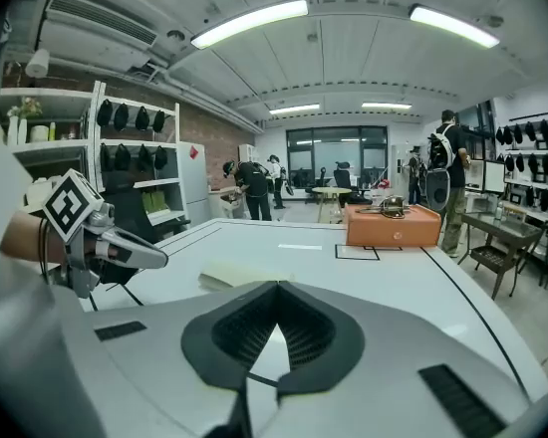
Along the camera's viewing axis, the surface at <296, 151> is 15.1 ft out.
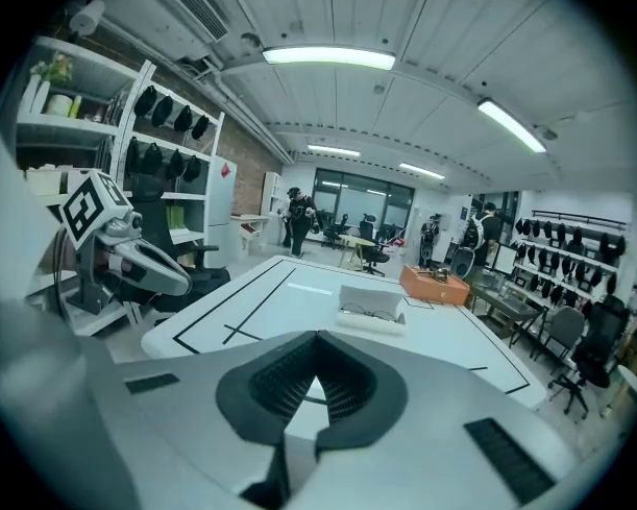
Along the camera's viewing axis, the surface at <426, 213> is 13.9 ft out.
